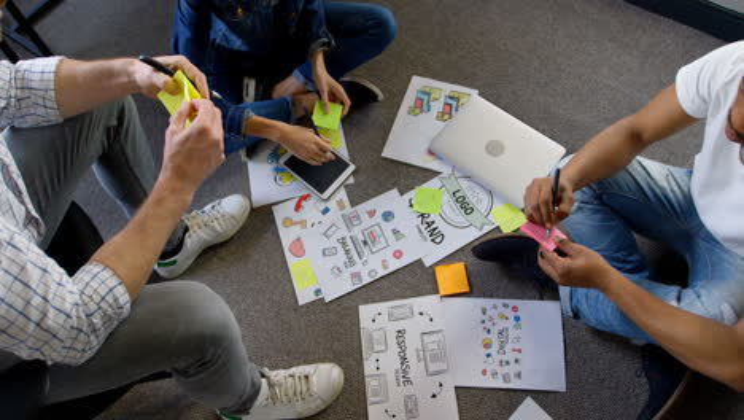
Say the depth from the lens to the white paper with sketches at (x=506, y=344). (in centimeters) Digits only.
124
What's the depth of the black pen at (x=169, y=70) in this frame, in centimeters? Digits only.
98
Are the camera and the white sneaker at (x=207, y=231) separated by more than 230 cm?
No
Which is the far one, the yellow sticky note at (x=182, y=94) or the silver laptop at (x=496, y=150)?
silver laptop
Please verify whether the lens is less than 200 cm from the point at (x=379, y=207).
Yes
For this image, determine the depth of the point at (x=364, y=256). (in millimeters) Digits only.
1351
